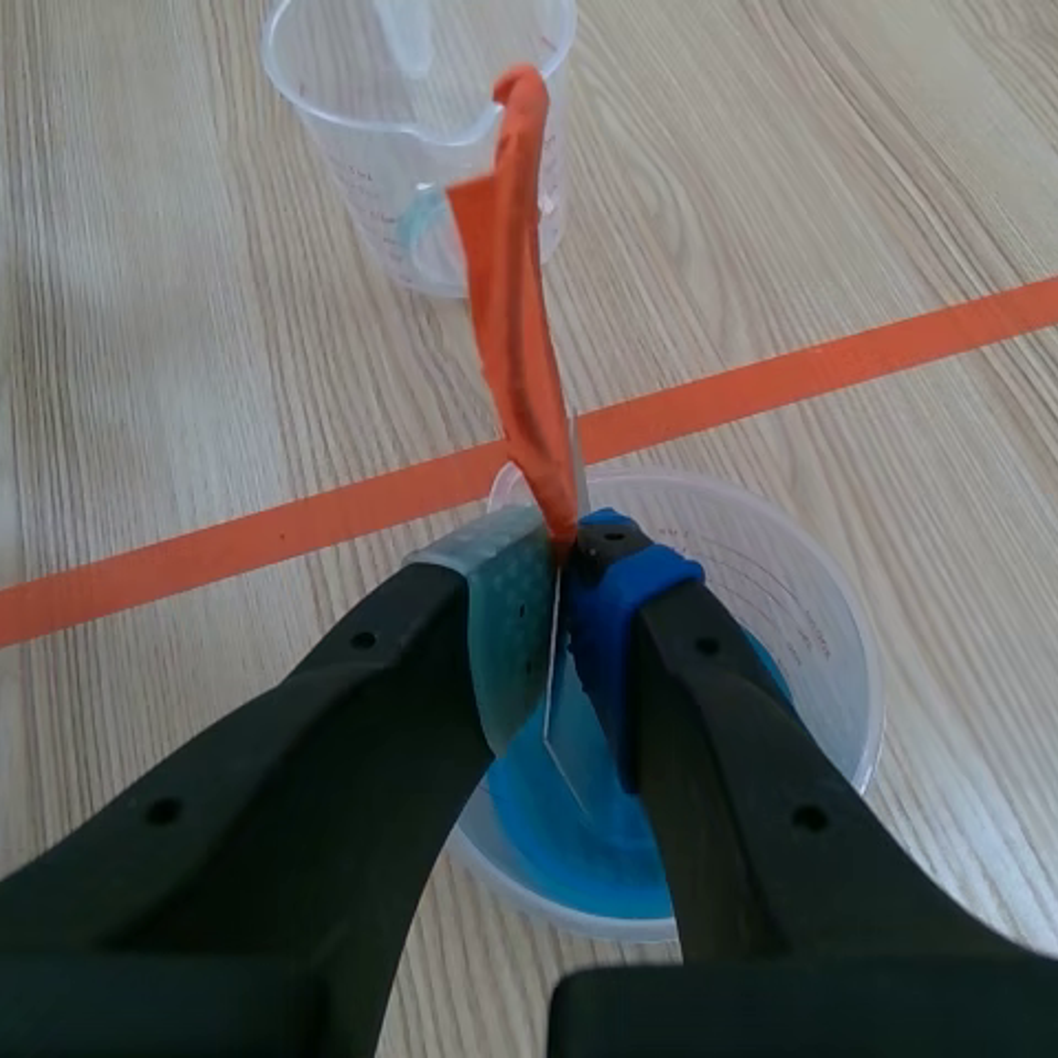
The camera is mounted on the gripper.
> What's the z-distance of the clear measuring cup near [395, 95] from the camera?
13.4 inches
